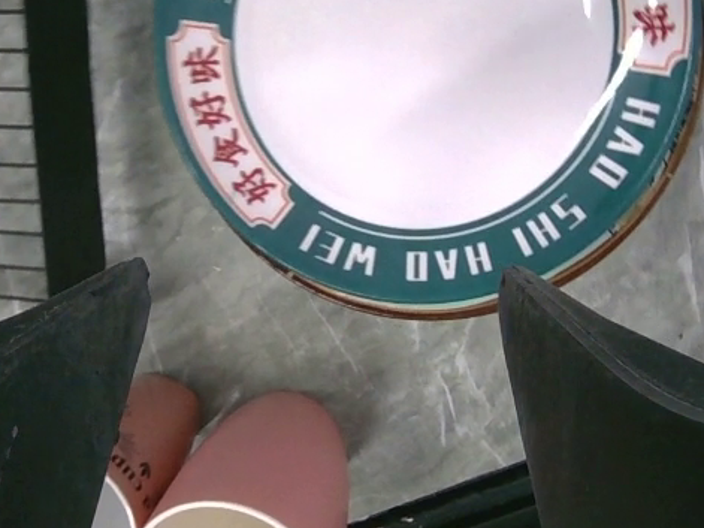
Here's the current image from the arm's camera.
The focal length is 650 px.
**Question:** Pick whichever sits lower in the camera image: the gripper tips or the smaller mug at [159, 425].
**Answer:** the smaller mug at [159, 425]

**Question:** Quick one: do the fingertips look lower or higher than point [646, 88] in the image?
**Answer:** lower

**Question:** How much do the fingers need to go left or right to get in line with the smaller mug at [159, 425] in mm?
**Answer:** left: 82

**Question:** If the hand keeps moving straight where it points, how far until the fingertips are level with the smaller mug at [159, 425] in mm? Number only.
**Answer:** 31

